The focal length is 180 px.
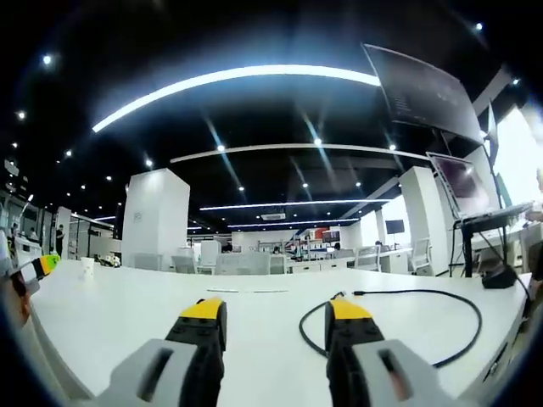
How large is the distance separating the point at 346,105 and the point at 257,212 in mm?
3727

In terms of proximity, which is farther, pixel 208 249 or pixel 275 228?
pixel 275 228

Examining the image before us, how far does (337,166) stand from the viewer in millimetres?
3652

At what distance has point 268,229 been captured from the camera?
519.5cm

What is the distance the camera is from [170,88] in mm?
1228

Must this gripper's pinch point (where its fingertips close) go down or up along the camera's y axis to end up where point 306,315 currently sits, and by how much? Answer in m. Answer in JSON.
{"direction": "down", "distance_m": 0.128}

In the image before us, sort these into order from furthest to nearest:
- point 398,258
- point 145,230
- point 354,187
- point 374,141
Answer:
point 354,187 → point 374,141 → point 145,230 → point 398,258

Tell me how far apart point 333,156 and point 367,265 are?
2198 millimetres

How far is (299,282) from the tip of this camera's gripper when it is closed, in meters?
0.647

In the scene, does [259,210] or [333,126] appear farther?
[259,210]

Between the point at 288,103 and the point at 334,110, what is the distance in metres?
0.710

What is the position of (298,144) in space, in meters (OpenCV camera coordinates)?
(0.400, -1.184, 2.760)

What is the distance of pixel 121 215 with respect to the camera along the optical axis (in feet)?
9.292

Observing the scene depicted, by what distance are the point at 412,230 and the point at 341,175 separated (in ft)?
7.256

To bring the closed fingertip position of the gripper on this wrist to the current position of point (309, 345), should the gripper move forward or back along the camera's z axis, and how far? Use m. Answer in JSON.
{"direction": "forward", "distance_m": 0.050}

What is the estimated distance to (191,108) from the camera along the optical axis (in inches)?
78.04

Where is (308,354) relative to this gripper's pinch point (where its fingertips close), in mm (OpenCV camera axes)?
(28, 101, 27)

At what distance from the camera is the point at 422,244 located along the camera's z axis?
224.9 centimetres

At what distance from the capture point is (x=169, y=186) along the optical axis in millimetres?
2905

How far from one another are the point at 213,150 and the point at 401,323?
10.622 feet

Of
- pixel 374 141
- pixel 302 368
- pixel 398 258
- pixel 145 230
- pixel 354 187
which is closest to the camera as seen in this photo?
pixel 302 368

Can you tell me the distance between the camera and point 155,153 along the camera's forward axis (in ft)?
8.854

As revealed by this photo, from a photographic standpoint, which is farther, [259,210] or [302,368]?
[259,210]

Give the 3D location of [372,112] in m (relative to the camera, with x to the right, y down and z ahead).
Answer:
(1.523, -1.619, 2.124)

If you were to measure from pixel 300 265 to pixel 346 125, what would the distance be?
2.336 meters

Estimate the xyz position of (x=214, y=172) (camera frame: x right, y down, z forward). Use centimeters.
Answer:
(-129.0, -94.9, 363.8)

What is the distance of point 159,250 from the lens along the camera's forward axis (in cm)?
247.4
